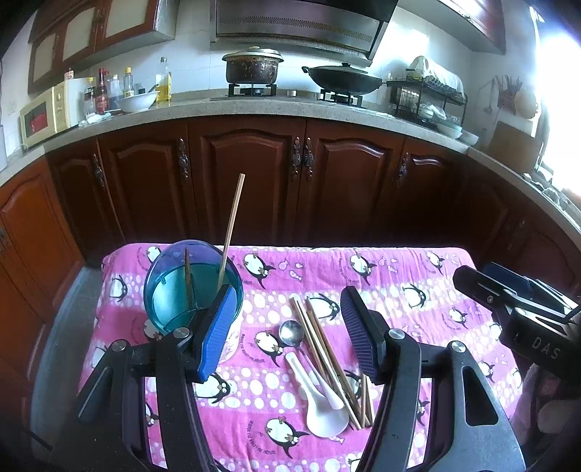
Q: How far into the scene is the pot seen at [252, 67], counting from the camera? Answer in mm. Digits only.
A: 655
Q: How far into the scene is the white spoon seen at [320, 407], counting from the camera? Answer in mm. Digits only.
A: 230
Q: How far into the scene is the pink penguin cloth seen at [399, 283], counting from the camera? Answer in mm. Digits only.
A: 397
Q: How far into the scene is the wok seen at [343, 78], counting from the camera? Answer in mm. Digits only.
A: 725
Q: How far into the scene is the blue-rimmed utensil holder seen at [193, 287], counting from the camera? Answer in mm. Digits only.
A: 271
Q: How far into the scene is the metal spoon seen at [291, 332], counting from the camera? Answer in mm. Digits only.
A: 324
